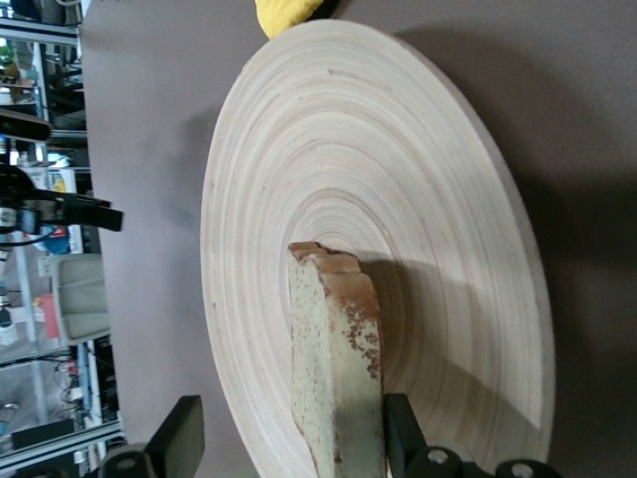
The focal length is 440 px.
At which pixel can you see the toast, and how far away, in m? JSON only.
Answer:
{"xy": [336, 353], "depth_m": 0.151}

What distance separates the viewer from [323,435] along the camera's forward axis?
0.547 ft

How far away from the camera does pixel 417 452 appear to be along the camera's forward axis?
113mm

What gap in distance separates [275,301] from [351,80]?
0.176 meters

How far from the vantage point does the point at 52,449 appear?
1.340 m

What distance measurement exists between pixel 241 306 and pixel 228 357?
0.147 ft

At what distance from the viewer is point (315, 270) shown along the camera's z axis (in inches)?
7.00

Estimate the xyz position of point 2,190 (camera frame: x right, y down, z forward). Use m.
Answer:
(-0.272, -0.042, 0.376)

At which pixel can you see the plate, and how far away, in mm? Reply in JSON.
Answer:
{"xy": [331, 137], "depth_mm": 245}

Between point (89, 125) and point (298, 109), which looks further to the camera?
point (89, 125)

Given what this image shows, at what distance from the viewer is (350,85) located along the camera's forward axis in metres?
0.211

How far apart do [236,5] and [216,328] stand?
278 mm

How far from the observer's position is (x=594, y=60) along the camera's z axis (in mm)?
150

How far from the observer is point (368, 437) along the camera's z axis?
5.82 inches

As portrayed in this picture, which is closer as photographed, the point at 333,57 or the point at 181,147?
the point at 333,57

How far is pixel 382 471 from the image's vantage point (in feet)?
0.485

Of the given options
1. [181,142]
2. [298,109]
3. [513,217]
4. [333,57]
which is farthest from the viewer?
[181,142]

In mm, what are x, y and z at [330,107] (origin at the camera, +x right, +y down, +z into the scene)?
(6, -69, 234)

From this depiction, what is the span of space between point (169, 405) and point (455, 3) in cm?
73.9
